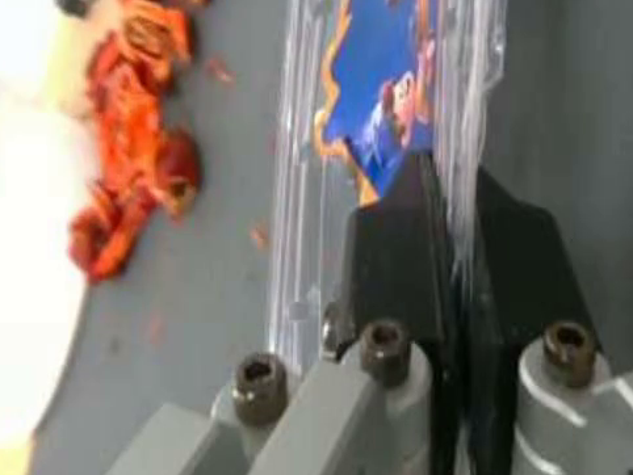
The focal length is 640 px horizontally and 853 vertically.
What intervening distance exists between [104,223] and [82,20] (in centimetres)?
34.5

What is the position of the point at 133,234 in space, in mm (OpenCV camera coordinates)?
(-110, -2, 405)

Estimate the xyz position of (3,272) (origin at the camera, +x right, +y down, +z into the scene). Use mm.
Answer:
(-194, 16, 424)

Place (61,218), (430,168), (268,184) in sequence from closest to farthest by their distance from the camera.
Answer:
(430,168), (268,184), (61,218)

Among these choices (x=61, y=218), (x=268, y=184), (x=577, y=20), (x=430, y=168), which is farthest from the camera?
(x=61, y=218)

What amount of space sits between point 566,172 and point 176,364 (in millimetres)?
224

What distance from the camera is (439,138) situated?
0.135 metres

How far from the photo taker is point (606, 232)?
15.2 centimetres

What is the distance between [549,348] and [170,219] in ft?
1.024

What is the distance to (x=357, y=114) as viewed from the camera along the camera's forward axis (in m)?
0.165

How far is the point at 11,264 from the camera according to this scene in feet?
1.405

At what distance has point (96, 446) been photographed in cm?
39.4

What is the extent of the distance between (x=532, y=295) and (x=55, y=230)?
0.410 metres

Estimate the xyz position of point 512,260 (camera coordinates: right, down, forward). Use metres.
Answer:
(0.033, 0.003, 0.106)

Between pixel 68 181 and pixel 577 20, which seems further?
pixel 68 181

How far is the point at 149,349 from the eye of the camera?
1.191 feet

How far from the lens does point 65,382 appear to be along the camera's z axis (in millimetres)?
464

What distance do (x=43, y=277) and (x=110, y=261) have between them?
0.216 feet

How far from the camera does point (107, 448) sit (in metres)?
0.382

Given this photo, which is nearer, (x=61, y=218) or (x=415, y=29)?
(x=415, y=29)

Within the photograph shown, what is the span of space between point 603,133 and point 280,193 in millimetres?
149

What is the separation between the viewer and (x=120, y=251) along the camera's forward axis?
0.404 m
